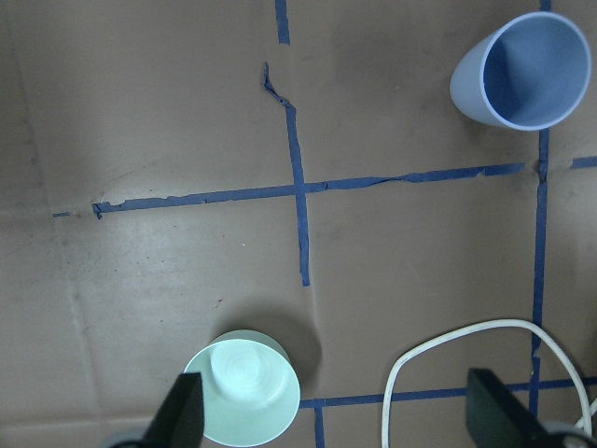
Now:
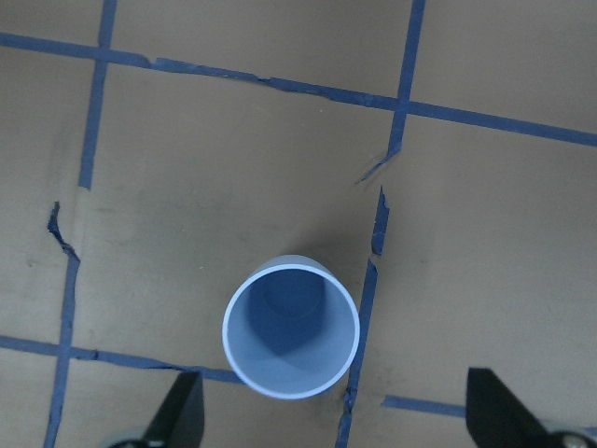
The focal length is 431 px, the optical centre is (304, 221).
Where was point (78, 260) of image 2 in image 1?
[294, 108]
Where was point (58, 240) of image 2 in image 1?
[274, 95]
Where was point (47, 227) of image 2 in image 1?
[262, 86]
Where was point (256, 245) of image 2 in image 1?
[440, 55]
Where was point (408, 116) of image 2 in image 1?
out of view
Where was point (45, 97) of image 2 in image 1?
out of view
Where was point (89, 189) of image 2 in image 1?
[288, 43]
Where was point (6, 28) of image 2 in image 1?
out of view
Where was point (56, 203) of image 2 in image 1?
[265, 63]
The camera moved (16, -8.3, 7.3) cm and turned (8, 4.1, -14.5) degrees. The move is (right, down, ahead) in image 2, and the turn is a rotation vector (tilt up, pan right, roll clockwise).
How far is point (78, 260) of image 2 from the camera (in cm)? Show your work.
Match in image 1: (294, 108)
Lens distortion: small
Corrected for the turn = (294, 108) rotated by (-8, -4.1, 14.5) degrees = (284, 167)
Parallax in x = 284 − 78 = 206 px
Pixels from centre = 284 − 304 = -20 px
Depth = (focal length × move right − pixels from centre × move ahead) ÷ parallax = (431 × 16 − (-20) × 7.3) ÷ 206 = (6896 − (-146)) ÷ 206 = 7042 ÷ 206 = 34.2 cm
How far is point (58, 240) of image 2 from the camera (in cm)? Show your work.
Match in image 1: (274, 95)
Lens distortion: small
Corrected for the turn = (274, 95) rotated by (-8, -4.1, 14.5) degrees = (269, 150)
Parallax in x = 269 − 58 = 211 px
Pixels from centre = 269 − 304 = -35 px
Depth = (focal length × move right − pixels from centre × move ahead) ÷ parallax = (431 × 16 − (-35) × 7.3) ÷ 211 = (6896 − (-255.5)) ÷ 211 = 7151.5 ÷ 211 = 33.9 cm
